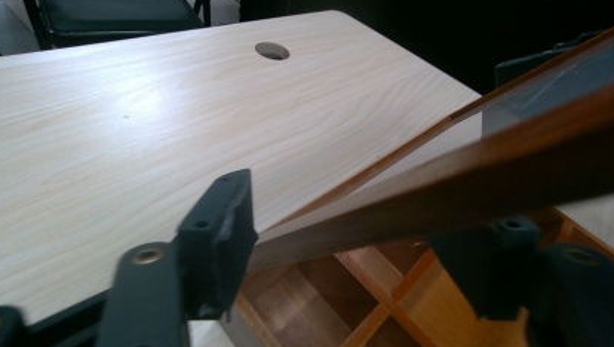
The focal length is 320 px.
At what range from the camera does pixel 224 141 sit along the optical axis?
12.14 inches

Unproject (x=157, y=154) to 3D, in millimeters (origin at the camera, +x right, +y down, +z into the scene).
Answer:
(-129, -16, 278)

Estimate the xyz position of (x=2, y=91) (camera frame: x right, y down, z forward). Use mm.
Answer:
(-269, -73, 284)

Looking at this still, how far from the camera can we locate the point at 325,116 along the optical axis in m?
0.376

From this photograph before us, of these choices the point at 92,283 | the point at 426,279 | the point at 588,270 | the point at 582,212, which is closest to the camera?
the point at 588,270

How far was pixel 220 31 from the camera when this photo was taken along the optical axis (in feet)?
1.492

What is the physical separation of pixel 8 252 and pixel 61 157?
0.269 ft

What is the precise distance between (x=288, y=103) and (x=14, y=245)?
270mm

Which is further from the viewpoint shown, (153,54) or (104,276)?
(153,54)

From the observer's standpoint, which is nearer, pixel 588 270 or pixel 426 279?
pixel 588 270

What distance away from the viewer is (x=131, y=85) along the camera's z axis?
1.084ft

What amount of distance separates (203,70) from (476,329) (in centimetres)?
37.1

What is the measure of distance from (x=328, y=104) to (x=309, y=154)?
0.100 meters

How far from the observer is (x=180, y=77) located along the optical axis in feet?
1.180

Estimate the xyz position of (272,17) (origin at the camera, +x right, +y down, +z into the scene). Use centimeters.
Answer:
(-15.1, -67.9, 139.1)

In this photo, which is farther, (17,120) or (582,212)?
(582,212)

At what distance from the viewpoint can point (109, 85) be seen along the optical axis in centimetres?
32.2

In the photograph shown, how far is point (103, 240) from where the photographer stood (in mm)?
217

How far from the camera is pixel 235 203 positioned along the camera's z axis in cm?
8.7

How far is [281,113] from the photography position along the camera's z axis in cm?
36.0

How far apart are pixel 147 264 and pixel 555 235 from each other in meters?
0.306

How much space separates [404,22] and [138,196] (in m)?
1.020

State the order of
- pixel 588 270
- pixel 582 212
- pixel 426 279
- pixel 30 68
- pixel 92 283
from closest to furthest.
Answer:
pixel 588 270 < pixel 92 283 < pixel 426 279 < pixel 30 68 < pixel 582 212
